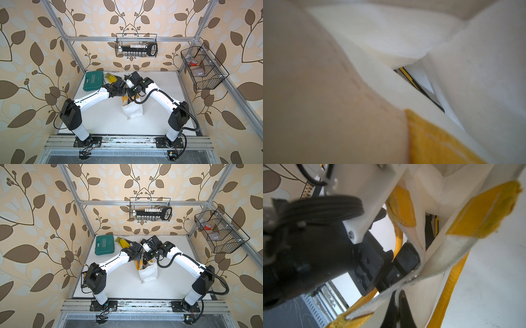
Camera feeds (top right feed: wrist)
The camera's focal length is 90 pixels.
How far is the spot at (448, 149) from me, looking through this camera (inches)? 2.9 in
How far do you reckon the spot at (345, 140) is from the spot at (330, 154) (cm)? 1.1 cm
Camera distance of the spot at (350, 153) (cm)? 6.8 cm
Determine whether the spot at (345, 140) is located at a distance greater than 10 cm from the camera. no
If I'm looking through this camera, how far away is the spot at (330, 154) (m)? 0.063 m
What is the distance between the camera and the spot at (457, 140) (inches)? 3.2 in
